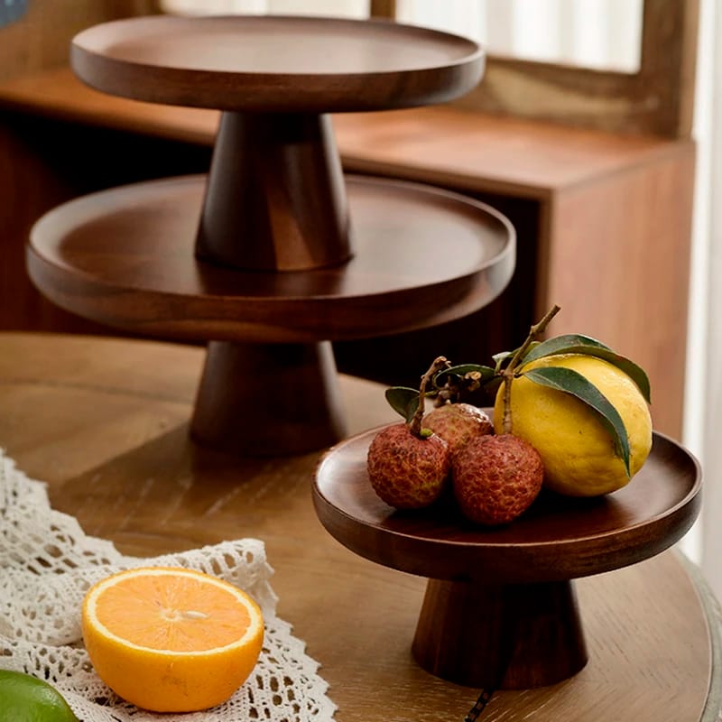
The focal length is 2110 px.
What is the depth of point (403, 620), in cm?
100.4
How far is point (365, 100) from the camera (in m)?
1.080
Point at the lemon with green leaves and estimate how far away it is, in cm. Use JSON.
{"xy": [569, 407], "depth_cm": 89.9}
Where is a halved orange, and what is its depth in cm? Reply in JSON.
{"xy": [171, 637], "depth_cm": 90.4}
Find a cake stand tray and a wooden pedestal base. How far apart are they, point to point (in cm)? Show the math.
Cake stand tray: pixel (269, 306), depth ≈ 107.9 cm
Wooden pedestal base: pixel (501, 634), depth ≈ 92.9 cm
Gap across the image ≈ 18.4 cm
Depth gap = 107.9 − 92.9 = 15.0 cm
Straight-line distance = √(gap across the image² + depth gap²) = √(18.4² + 15.0²) = 23.7 cm
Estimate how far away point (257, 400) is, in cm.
121.1
